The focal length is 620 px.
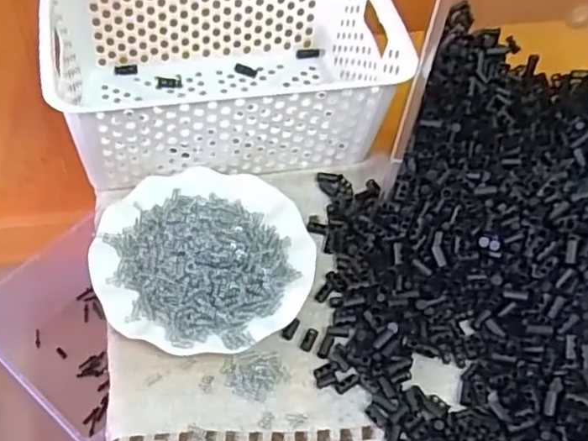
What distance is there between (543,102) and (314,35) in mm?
243

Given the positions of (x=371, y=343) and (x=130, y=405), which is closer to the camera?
(x=130, y=405)

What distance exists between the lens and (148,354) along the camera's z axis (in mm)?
470

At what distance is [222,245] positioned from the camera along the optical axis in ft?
1.598

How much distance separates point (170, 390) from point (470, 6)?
42.0cm

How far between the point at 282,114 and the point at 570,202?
0.240 metres

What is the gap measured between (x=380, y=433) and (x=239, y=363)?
0.118 meters

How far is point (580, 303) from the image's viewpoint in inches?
19.73

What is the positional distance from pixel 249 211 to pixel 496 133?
229mm

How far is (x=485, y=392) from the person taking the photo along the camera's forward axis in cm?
48.3

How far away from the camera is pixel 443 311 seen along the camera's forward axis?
52.1cm

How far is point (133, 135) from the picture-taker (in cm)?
51.6

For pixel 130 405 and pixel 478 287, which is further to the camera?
pixel 478 287

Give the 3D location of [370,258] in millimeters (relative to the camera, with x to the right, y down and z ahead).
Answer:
(62, 35, 536)

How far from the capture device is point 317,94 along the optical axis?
536 millimetres

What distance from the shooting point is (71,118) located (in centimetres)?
49.4

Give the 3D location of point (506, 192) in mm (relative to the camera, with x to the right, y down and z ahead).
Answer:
(170, -18, 545)

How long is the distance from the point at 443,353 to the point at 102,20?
1.499 feet

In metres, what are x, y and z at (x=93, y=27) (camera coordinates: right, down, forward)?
(-0.206, -0.192, 0.634)

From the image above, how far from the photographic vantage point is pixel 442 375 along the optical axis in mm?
497

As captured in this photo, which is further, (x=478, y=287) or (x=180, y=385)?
(x=478, y=287)
